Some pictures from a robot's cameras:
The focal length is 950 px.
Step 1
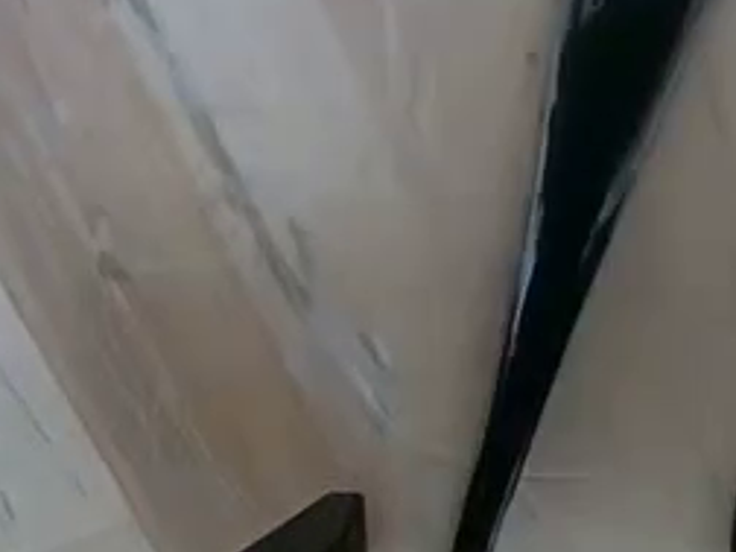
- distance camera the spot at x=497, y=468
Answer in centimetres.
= 10.2
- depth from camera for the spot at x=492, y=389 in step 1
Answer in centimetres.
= 10.0
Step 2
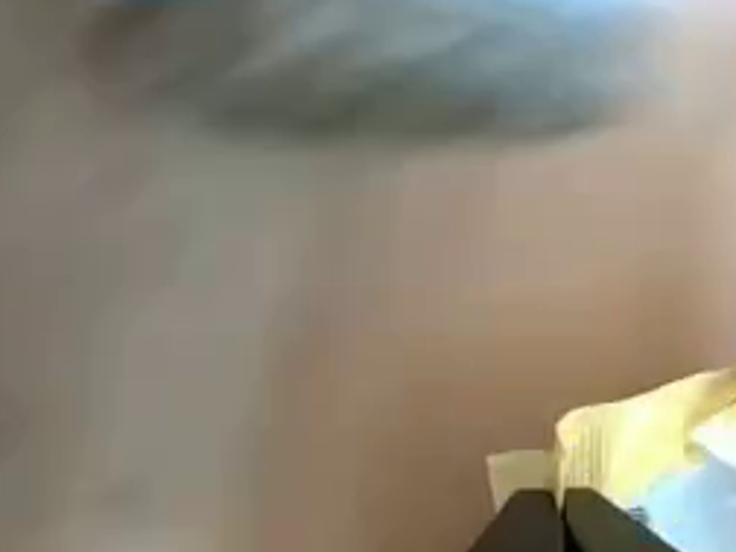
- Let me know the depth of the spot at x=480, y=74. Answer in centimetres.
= 13.7
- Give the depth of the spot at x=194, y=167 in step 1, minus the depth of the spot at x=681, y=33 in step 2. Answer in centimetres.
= -6.8
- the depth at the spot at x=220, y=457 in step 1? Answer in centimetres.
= 10.7
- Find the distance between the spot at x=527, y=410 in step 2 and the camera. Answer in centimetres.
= 14.9
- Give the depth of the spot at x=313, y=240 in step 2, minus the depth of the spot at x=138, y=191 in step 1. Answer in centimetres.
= 2.1
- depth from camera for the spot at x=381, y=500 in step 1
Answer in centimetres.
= 10.5
